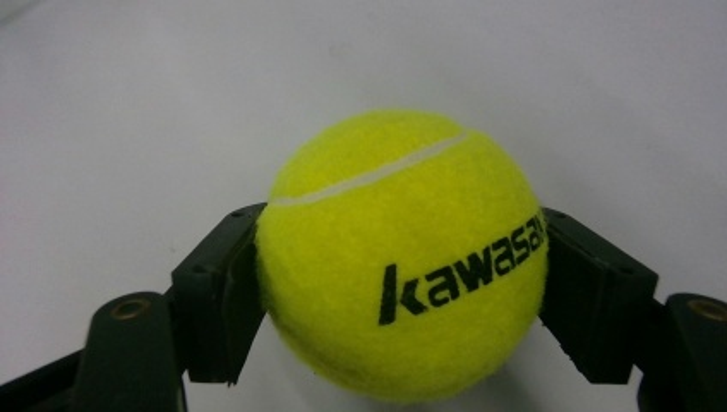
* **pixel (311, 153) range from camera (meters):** 0.08
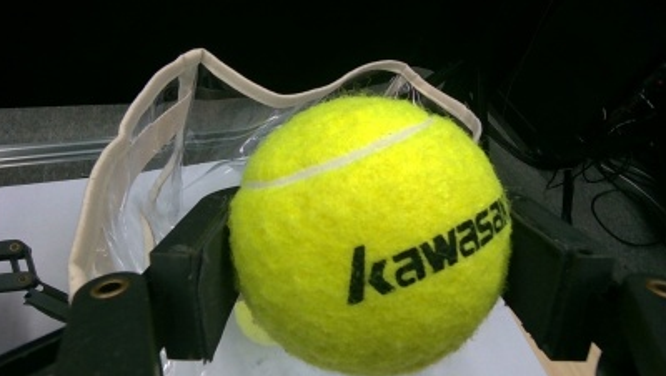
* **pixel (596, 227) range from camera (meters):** 1.38
